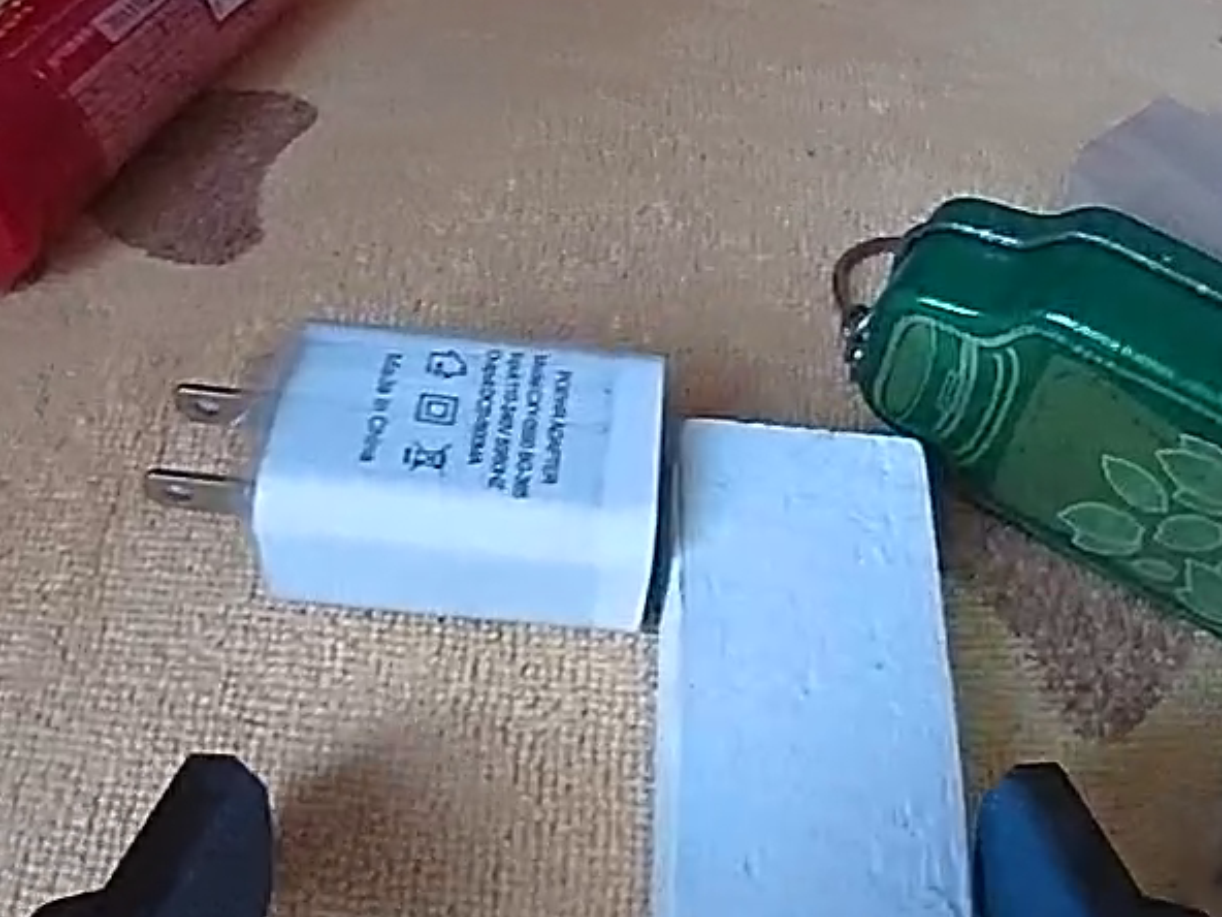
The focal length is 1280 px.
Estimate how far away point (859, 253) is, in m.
0.189
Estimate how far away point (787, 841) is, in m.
0.116
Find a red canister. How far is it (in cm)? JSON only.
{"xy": [13, 127], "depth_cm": 16.1}
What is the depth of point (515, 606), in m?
0.136
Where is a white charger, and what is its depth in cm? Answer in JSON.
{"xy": [426, 471], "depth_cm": 13.2}
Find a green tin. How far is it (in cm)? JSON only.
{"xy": [1159, 416], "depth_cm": 13.0}
